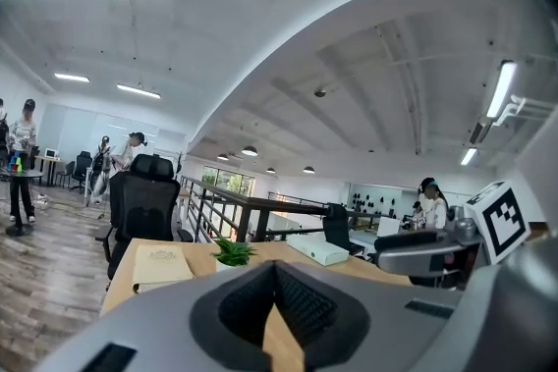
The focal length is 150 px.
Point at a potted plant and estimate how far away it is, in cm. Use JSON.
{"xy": [234, 253], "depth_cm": 40.9}
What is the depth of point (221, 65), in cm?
267.9
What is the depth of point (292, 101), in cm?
373.4
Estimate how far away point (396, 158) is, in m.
4.43
